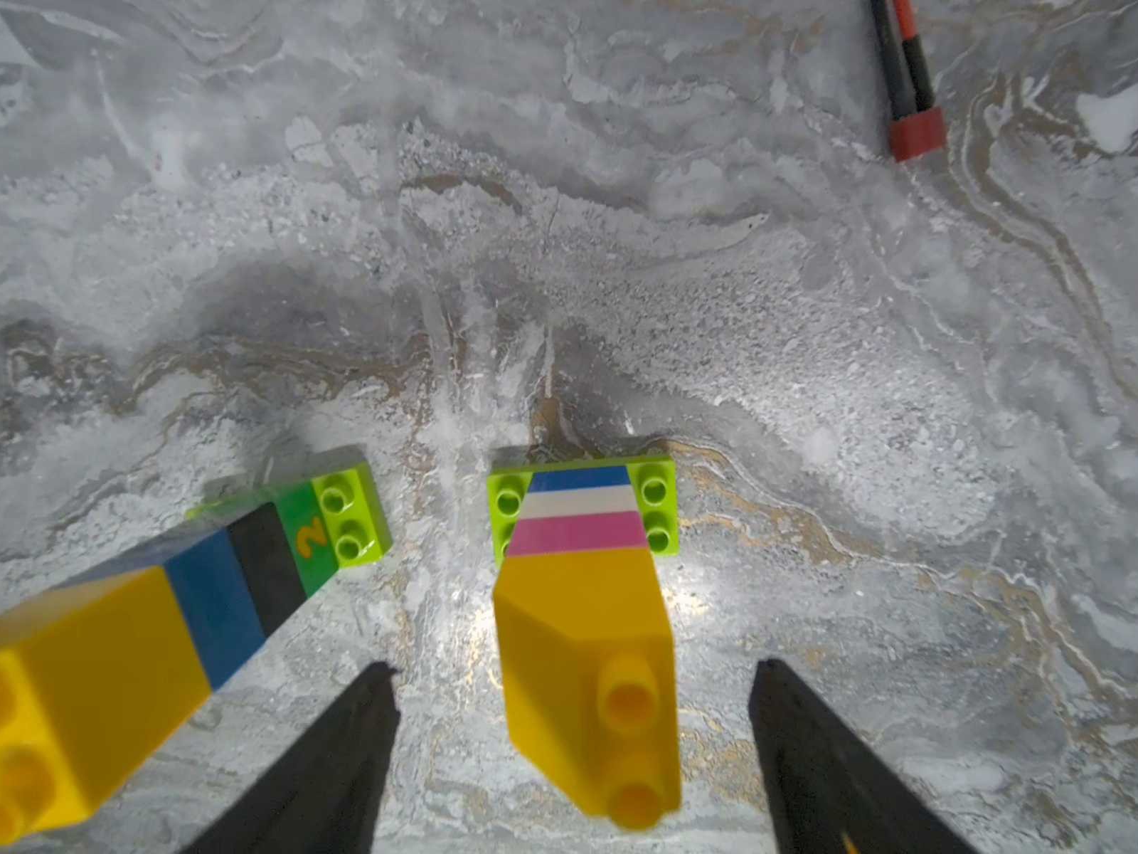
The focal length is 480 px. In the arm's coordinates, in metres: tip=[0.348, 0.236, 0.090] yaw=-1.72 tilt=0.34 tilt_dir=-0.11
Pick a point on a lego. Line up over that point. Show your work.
Lego: pixel (587, 667)
Spot straight below the gripper: (582, 690)
Gap right in the picture ≈ 0.000 m
Gap up in the picture ≈ 0.017 m
Picture right, in the arm's axes = (cos(yaw), sin(yaw)) = (cos(-1.72), sin(-1.72)) = (-0.149, -0.989)
Picture up, in the arm's axes = (-sin(yaw), cos(yaw)) = (0.989, -0.149)
Move = gap right × picture right + gap up × picture up = 0.000 × (-0.149, -0.989) + 0.017 × (0.989, -0.149) = (0.017, -0.003) m
New position = tip + move = (0.348, 0.236) + (0.017, -0.003) = (0.365, 0.233) m
Distance to move = √(0.017² + (-0.003)²) = 0.017 m
Lined up already (within 0.02 m)? 0.017 < 0.02, so yes
